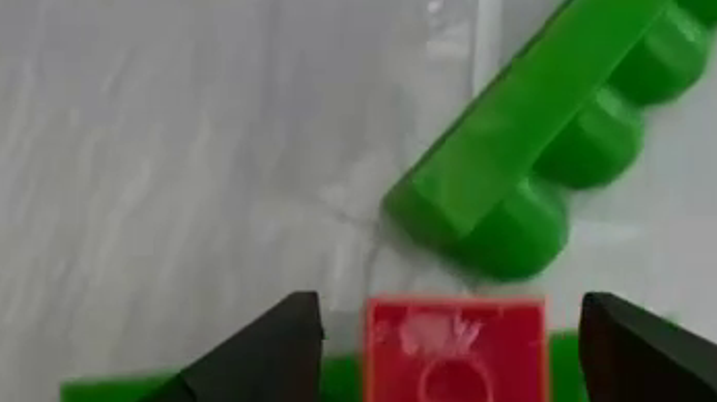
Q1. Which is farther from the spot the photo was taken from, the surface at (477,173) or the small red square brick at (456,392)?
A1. The surface at (477,173) is the more distant one.

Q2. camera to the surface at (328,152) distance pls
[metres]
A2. I'd say 0.186 m.

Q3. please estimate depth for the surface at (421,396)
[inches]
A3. Estimated at 4.2 in.

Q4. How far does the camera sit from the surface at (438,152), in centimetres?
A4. 15.3 cm, roughly.

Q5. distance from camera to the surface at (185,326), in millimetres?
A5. It's roughly 173 mm from the lens.

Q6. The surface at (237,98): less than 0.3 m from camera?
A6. Yes.

